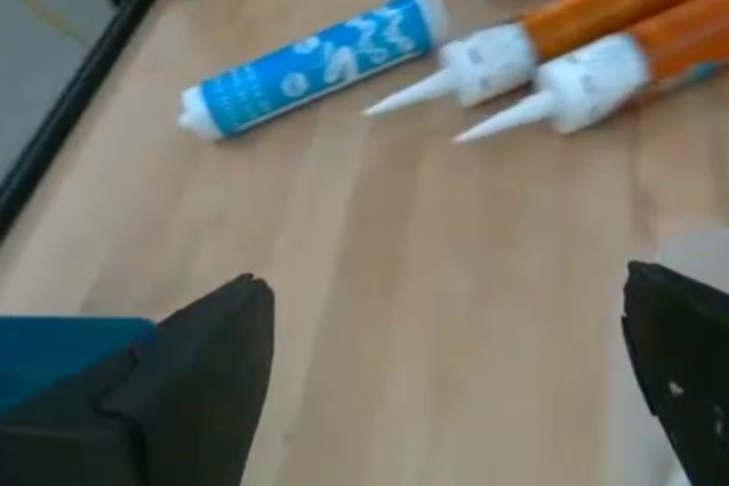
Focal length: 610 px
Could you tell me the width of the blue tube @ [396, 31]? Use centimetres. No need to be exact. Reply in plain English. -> The real width of the blue tube @ [396, 31] is roughly 5 centimetres.
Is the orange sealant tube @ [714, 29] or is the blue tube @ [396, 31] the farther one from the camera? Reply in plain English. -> When the orange sealant tube @ [714, 29] and the blue tube @ [396, 31] are compared by camera distance, the farther is the blue tube.
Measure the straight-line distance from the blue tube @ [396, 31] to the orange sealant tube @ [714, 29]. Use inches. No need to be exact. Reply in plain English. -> The Euclidean distance from the blue tube @ [396, 31] to the orange sealant tube @ [714, 29] measures 9 inches.
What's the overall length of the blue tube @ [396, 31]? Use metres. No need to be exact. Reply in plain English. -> At full length, the blue tube @ [396, 31] measures close to 0.23 metres.
